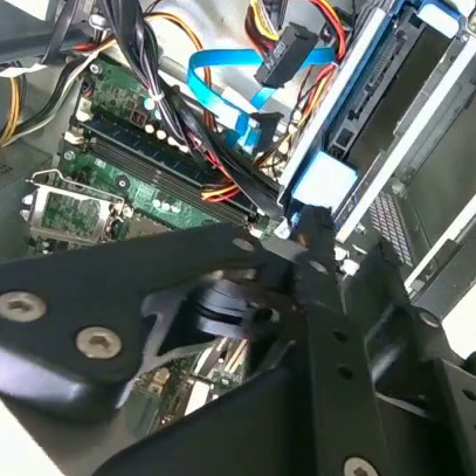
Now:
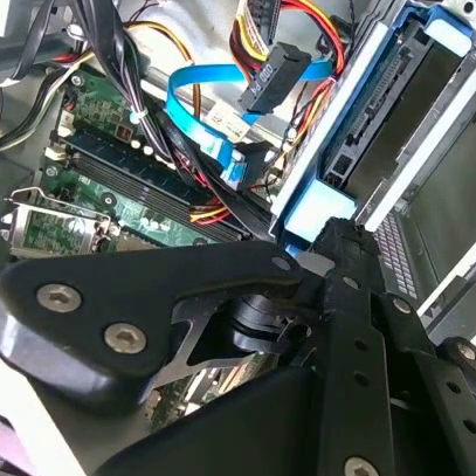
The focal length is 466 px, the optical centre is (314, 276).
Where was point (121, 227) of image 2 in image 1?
[134, 209]
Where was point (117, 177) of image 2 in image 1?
[131, 160]
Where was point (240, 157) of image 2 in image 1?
[255, 124]
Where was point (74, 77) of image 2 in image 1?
[92, 66]
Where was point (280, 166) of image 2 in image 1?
[284, 149]
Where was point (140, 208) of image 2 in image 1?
[153, 191]
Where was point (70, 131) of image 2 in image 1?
[89, 116]
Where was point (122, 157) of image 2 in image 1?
[136, 141]
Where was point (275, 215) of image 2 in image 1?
[283, 187]
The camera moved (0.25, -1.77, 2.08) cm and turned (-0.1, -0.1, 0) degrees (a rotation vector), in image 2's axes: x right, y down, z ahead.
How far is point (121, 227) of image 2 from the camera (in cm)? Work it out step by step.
Match in image 1: (134, 209)
Lens distortion: small
With the camera's turn undone = (134, 209) rotated by (0.1, 0.1, 0) degrees = (135, 208)
Shift in y = 208 - 227 = -19 px
Pixels from centre = 208 - 276 = -68 px
Depth = (focal length · move down - pixels from centre · move ahead) / shift = (466 · (-1.77) - (-68) · 2.08) / (-19) = (-824.82 - (-141.44)) / (-19) = -683.38 / (-19) = 36.0 cm
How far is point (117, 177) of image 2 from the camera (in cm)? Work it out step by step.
Match in image 1: (131, 160)
Lens distortion: small
With the camera's turn undone = (131, 160) rotated by (0.1, 0.1, 0) degrees = (132, 159)
Shift in y = 159 - 177 = -18 px
Pixels from centre = 159 - 276 = -117 px
Depth = (focal length · move down - pixels from centre · move ahead) / shift = (466 · (-1.77) - (-117) · 2.08) / (-18) = (-824.82 - (-243.36)) / (-18) = -581.46 / (-18) = 32.3 cm
